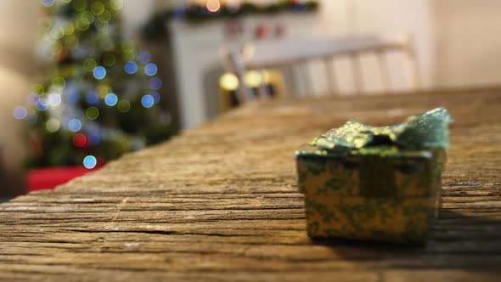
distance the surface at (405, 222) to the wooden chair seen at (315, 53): 111 centimetres
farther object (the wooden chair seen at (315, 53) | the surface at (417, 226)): the wooden chair seen at (315, 53)
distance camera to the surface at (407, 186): 99 centimetres
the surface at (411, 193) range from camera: 99 centimetres
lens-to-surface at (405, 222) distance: 100 centimetres
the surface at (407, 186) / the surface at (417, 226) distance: 6 centimetres
